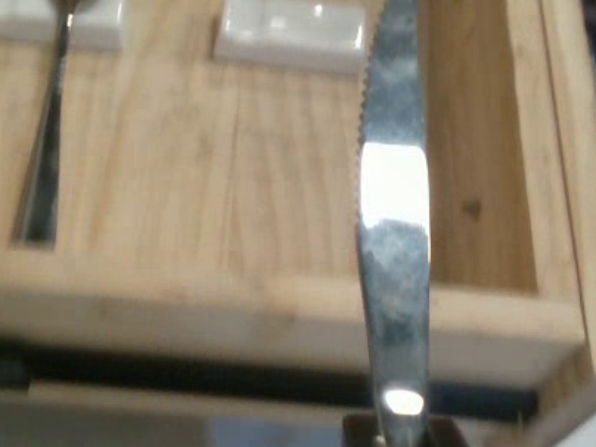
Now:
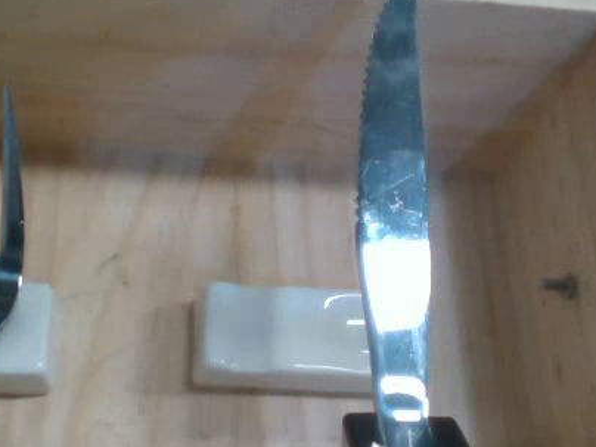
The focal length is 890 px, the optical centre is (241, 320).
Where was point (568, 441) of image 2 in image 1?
[453, 87]
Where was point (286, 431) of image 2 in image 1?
[273, 89]
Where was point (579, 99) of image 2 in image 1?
out of view
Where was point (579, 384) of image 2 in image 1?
[460, 46]
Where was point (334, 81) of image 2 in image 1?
out of view
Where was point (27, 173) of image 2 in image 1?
out of view
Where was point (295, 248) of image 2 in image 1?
out of view
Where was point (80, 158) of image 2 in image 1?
out of view
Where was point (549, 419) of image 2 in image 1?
[445, 83]
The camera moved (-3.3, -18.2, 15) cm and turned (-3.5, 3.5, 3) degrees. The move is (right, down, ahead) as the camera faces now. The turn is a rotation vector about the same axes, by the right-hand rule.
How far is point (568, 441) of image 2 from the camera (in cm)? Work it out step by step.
In image 1: (453, 87)
Lens distortion: small
With the camera's turn undone = (453, 87) rotated by (3.5, -3.5, -3) degrees = (386, 22)
Shift in y = 22 − 441 = -419 px
Pixels from centre = 22 − 320 = -298 px
Depth = (focal length × move down − pixels from centre × move ahead) / shift = (890 × (-18.2) − (-298) × 15) / (-419) = (-16198 − (-4470)) / (-419) = -11728 / (-419) = 28.0 cm
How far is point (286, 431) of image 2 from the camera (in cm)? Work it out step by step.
In image 1: (273, 89)
Lens distortion: small
With the camera's turn undone = (273, 89) rotated by (3.5, -3.5, -3) degrees = (205, 30)
Shift in y = 30 − 431 = -401 px
Pixels from centre = 30 − 320 = -290 px
Depth = (focal length × move down − pixels from centre × move ahead) / shift = (890 × (-18.2) − (-290) × 15) / (-401) = (-16198 − (-4350)) / (-401) = -11848 / (-401) = 29.5 cm
